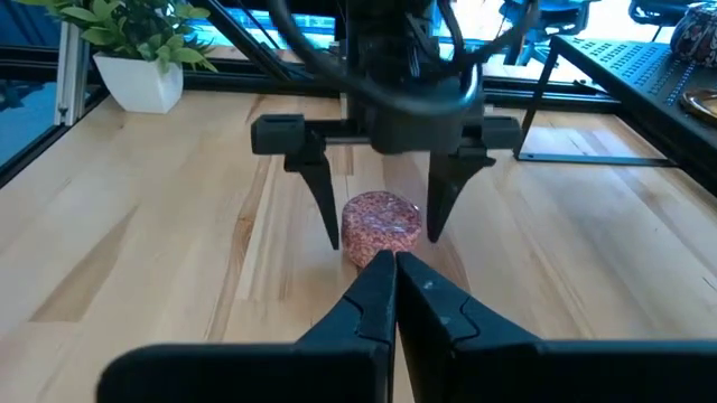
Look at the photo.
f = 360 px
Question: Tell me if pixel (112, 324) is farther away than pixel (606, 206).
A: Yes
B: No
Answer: B

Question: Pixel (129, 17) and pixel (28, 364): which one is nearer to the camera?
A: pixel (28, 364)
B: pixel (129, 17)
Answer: A

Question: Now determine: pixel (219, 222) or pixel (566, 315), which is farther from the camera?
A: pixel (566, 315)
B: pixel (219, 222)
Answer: B

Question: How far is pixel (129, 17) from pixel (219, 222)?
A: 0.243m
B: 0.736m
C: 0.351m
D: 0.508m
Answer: A

